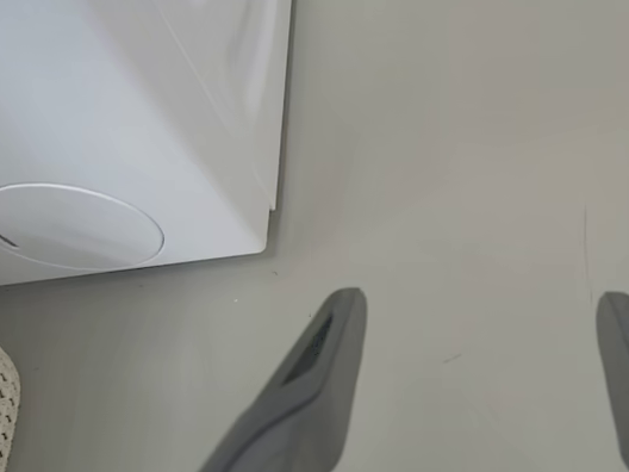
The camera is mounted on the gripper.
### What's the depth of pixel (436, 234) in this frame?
42.9 cm.

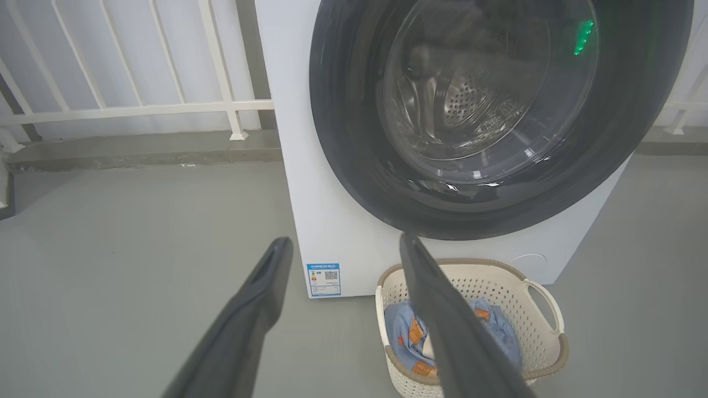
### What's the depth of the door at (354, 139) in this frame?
37.7 cm.

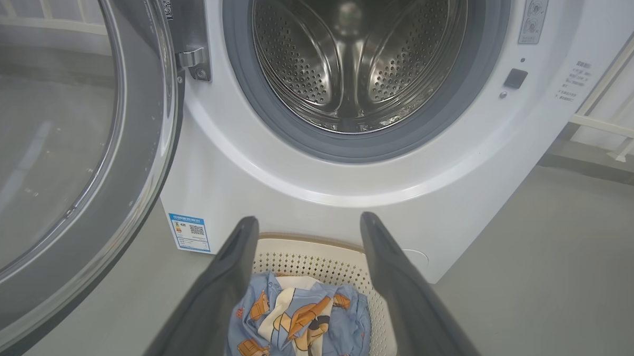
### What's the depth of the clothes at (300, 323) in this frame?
39.6 cm.

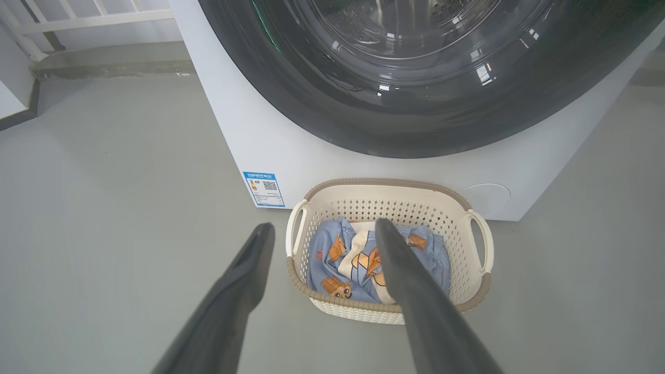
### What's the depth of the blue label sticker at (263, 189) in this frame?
53.1 cm.

